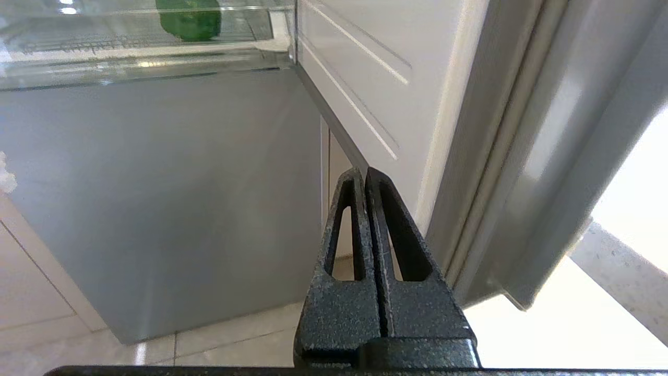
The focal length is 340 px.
camera to the spot at pixel (283, 358) distance pls
(Unit: centimeters)
95.3 cm.
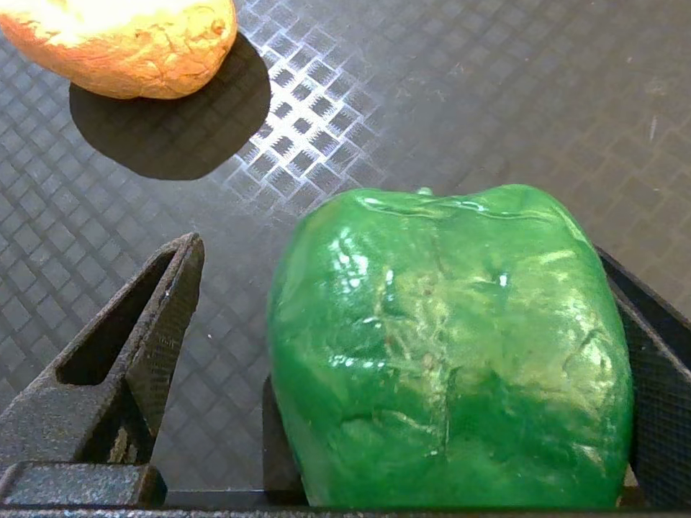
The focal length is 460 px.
camera to the spot at pixel (237, 344) distance pls
(Unit: centimeters)
16.1 cm.
